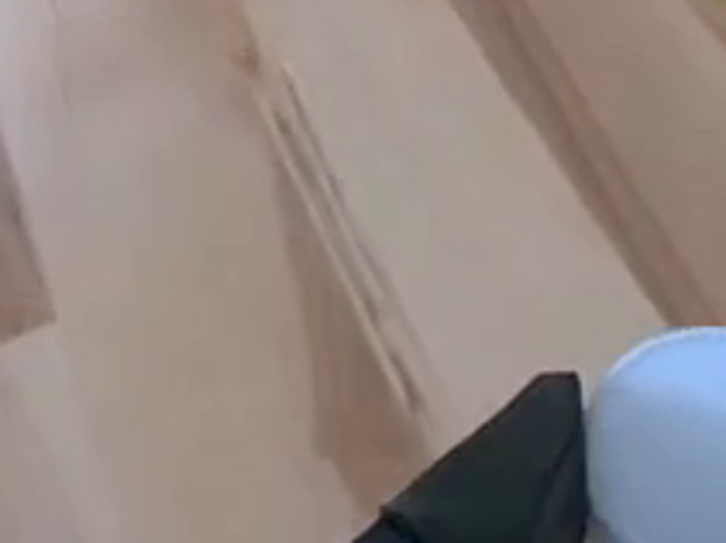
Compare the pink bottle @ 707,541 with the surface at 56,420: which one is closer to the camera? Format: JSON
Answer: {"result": "pink bottle @ 707,541"}
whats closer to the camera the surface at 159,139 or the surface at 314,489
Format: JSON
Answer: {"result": "surface at 314,489"}
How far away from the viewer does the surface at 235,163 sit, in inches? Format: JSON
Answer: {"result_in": 8.3}
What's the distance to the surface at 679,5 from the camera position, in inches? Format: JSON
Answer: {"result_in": 8.6}
